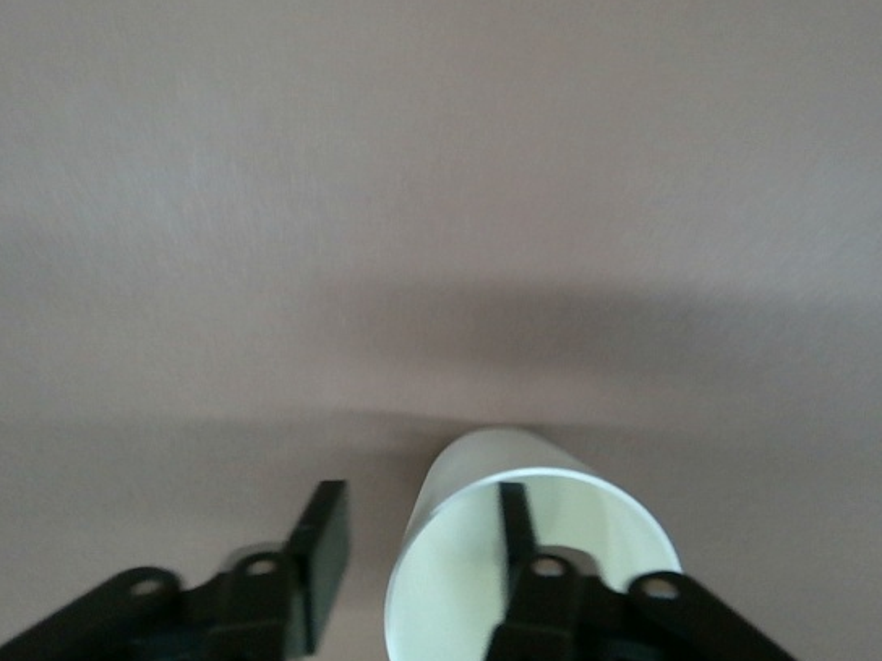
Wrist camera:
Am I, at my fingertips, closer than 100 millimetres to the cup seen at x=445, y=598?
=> yes
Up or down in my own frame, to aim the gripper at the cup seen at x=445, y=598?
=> down
